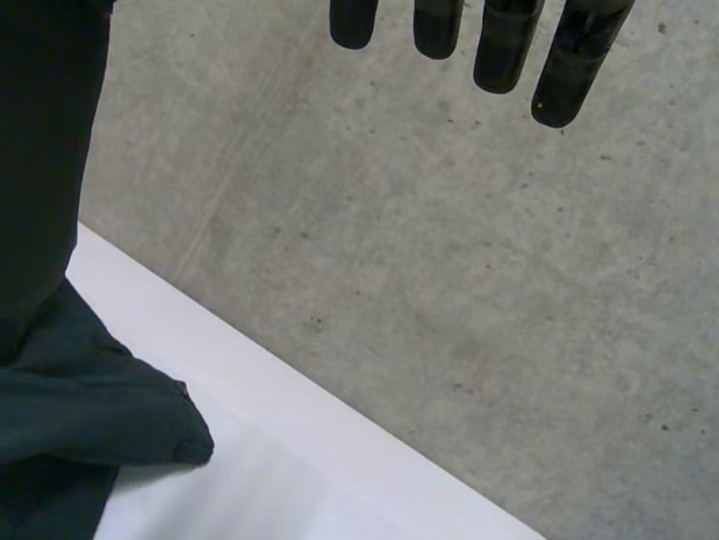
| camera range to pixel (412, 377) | 72.8 cm |
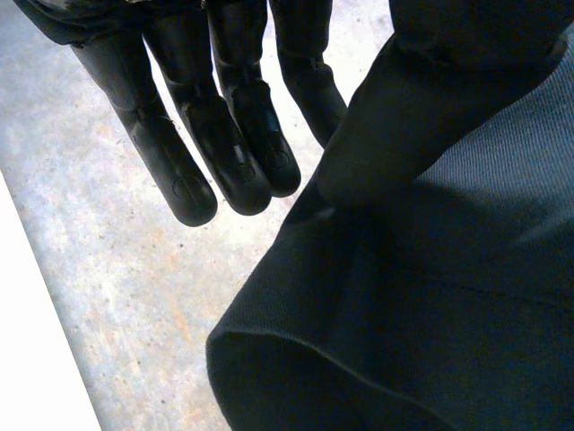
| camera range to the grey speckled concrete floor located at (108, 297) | 76.5 cm |
